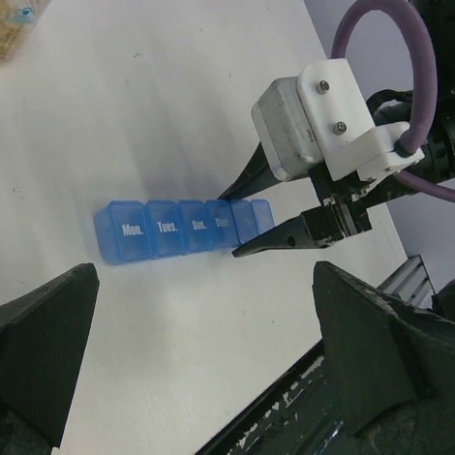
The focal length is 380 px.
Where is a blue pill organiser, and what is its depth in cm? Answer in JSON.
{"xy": [136, 231], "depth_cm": 23.9}
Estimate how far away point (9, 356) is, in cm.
8.3
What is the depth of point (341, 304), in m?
0.116
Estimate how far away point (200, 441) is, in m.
0.251
